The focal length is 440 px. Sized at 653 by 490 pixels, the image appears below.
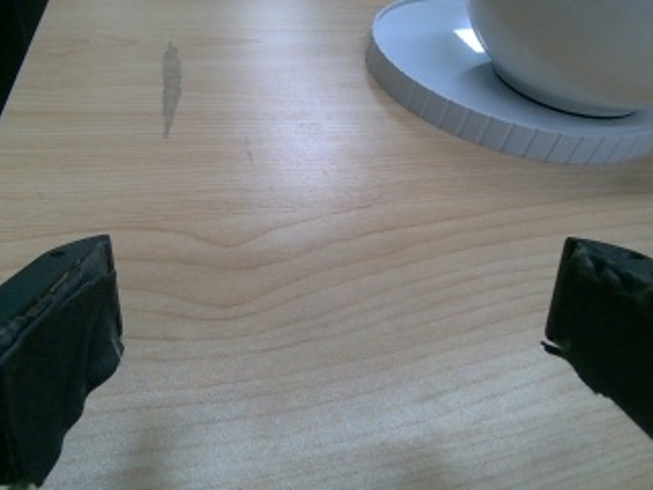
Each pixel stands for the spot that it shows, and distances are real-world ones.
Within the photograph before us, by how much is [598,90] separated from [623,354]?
6.25 inches

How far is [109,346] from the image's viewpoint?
0.254 feet

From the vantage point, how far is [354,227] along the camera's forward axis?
0.528 ft

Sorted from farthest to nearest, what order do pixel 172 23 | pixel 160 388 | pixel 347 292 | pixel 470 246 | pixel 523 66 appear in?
pixel 172 23 → pixel 523 66 → pixel 470 246 → pixel 347 292 → pixel 160 388

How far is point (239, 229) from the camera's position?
0.496 feet

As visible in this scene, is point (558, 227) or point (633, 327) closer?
point (633, 327)

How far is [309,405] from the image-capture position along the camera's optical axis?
0.370 ft

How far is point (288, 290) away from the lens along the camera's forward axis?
0.449ft

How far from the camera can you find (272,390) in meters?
0.113

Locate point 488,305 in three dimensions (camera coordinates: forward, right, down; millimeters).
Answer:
(146, 51, 19)

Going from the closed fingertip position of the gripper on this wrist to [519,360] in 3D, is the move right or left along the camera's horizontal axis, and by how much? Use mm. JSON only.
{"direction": "right", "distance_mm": 55}

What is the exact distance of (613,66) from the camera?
0.183 m

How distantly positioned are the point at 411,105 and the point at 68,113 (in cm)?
16.1

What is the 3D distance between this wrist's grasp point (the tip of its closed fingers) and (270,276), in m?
0.032

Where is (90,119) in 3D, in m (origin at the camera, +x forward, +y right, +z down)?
(0.182, -0.102, -0.054)

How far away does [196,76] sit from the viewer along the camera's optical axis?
220mm

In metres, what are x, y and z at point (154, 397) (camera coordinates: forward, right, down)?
(0.107, -0.043, 0.038)

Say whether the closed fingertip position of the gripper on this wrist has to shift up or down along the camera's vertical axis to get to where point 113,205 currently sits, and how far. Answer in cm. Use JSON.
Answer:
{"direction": "up", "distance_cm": 2.0}

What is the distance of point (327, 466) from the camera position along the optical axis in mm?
103

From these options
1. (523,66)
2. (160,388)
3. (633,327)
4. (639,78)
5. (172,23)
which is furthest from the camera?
(172,23)

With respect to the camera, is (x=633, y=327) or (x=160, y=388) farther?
(x=160, y=388)

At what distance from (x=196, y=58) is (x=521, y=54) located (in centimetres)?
16.0

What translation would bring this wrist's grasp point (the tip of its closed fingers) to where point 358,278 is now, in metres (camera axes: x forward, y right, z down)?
(0.032, 0.010, 0.004)

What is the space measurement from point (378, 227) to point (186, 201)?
70 mm

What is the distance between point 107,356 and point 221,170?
4.22 inches

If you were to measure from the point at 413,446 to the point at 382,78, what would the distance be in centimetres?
18.9
